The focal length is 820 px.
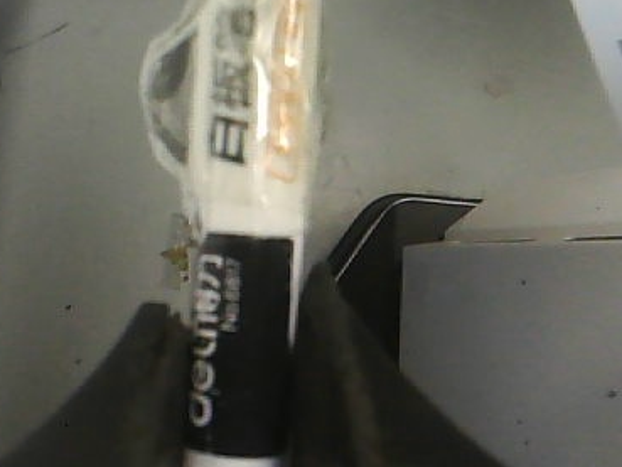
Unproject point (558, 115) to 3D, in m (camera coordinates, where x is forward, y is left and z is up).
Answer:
(1.121, -0.327, 0.157)

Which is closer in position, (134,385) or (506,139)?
(134,385)

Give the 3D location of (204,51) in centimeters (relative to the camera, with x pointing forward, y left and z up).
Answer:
(11.4, 1.5, 2.5)

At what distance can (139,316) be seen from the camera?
0.377 feet

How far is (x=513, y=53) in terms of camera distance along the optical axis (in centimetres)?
113.2

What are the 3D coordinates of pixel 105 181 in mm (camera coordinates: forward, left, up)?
(1028, 260, 66)

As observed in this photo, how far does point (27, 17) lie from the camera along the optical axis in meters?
1.05

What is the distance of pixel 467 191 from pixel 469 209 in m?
0.13

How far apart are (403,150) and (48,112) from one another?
0.46 meters

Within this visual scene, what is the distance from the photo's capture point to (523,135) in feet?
3.64

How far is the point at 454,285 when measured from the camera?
0.76m

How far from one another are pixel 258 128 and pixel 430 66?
3.413 ft

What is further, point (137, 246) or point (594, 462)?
point (137, 246)

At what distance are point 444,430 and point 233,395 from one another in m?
0.03

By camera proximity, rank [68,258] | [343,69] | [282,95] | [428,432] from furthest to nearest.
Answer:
1. [343,69]
2. [68,258]
3. [282,95]
4. [428,432]

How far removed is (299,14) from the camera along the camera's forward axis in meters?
0.11

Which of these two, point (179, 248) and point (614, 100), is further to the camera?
point (179, 248)

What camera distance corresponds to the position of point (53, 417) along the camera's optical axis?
0.09 metres

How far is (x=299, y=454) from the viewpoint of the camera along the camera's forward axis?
0.362 feet

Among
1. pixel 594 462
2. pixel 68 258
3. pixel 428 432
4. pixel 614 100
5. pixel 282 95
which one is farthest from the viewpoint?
pixel 68 258

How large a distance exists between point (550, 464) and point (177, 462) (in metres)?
0.55

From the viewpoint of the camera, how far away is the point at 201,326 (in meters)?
0.11
